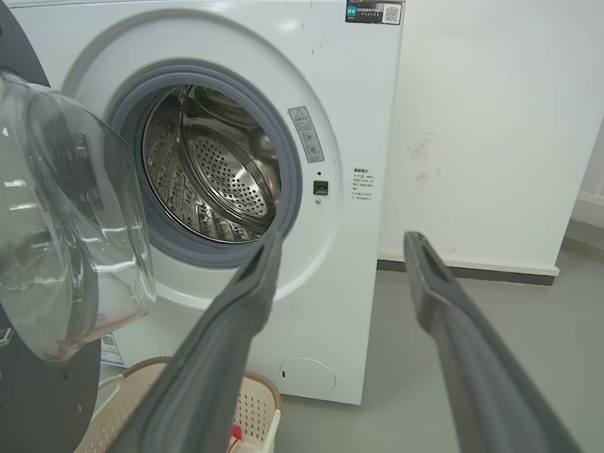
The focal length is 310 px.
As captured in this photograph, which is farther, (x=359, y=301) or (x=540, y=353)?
(x=540, y=353)

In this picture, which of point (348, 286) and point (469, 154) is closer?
point (348, 286)

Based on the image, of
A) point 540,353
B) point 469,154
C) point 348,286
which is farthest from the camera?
point 469,154

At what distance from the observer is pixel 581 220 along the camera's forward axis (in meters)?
1.375

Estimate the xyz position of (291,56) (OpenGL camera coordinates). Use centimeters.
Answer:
(-1.4, 22.2, -41.0)

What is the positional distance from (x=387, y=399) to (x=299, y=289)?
35.8 centimetres

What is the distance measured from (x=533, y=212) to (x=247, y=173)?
93.4 cm

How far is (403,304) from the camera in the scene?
972 millimetres

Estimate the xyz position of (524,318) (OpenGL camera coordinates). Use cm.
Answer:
(68.6, -28.5, -89.3)

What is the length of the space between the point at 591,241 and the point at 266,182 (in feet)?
4.708

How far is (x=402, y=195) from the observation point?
103.4 centimetres

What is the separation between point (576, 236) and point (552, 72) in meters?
0.871

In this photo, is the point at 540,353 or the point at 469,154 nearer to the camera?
the point at 540,353

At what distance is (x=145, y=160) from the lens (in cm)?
62.2

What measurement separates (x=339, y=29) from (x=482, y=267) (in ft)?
3.231

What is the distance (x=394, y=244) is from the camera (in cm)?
110.4

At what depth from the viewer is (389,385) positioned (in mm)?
708

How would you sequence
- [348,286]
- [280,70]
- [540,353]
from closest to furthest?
[280,70], [348,286], [540,353]

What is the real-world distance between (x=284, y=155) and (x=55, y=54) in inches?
14.65

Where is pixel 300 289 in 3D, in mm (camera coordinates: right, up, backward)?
(-3, -109, -549)

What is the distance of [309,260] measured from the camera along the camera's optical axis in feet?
1.772

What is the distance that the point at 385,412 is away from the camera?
649 mm

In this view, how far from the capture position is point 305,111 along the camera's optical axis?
448mm
